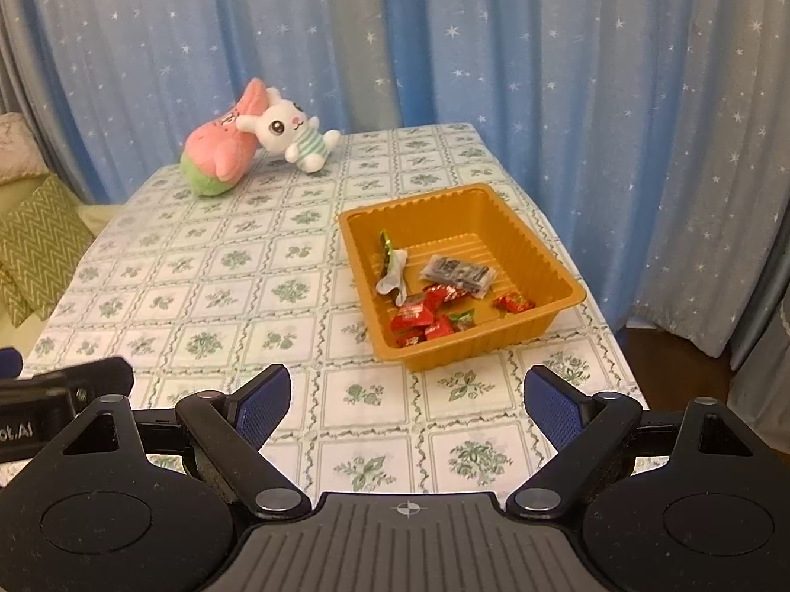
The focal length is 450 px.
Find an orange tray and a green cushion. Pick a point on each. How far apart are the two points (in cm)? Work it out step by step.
Orange tray: pixel (466, 223), depth: about 61.2 cm
Green cushion: pixel (31, 248), depth: about 103.1 cm
Offset across the image: about 126.8 cm
Depth offset = 103.1 - 61.2 = 41.9 cm
Distance = sqrt(offset across the image^2 + depth offset^2) = sqrt(126.8^2 + 41.9^2) = 133.5 cm
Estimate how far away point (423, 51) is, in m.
0.949
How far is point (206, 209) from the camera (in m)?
0.755
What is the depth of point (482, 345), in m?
0.422
